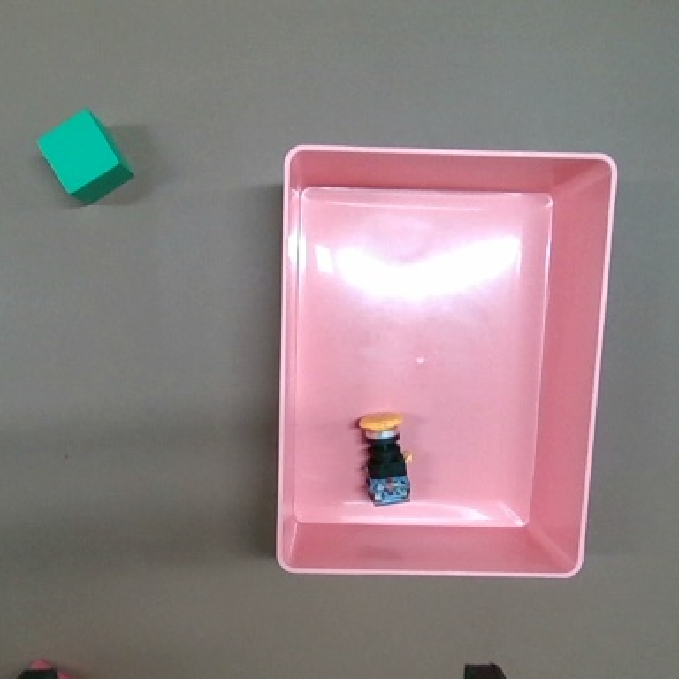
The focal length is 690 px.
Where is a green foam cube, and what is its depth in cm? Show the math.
Location: (89, 167)
Edges: (57, 177), (112, 139)
Size in the image = sqrt((112 - 57)^2 + (177 - 139)^2) = 67 px
True size ≈ 5.3 cm
Distance = focal length * true size / size in the image = 690 * 5.3 / 67 = 54.6 cm
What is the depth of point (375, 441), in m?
0.599
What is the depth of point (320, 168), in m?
0.529
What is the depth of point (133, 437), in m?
0.625
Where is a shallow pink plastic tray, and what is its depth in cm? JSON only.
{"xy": [448, 269], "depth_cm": 59.7}
